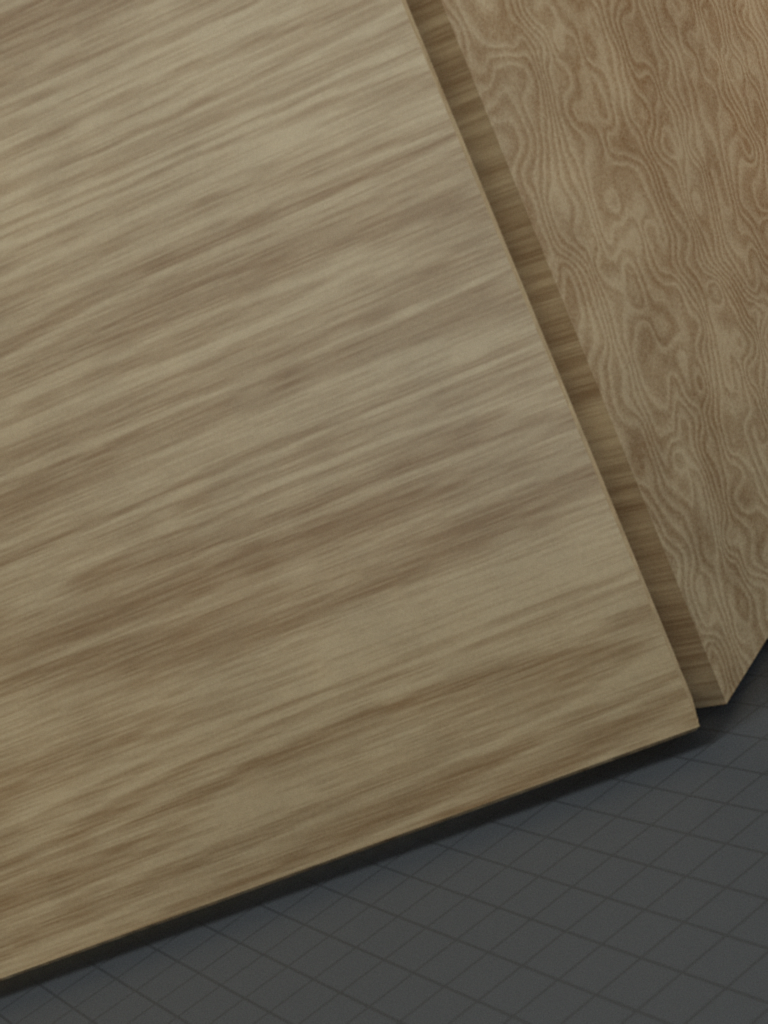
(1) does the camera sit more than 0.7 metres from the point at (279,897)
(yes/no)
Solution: no
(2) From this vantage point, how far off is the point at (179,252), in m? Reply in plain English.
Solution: The camera sees the point at (179,252) at a depth of 0.309 metres.
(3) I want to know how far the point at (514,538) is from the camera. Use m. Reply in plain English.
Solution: Along the camera's viewing axis, the point at (514,538) is 0.321 metres out.
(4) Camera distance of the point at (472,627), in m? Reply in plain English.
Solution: Looking through the camera, the point at (472,627) is about 0.326 metres away.
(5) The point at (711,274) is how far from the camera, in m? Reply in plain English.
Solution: Looking through the camera, the point at (711,274) is about 0.375 metres away.
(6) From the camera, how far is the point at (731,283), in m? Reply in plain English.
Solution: The z-distance from the camera to the point at (731,283) is 0.383 metres.
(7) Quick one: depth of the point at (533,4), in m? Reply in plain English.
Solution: The range from the camera to the point at (533,4) is 0.334 metres.
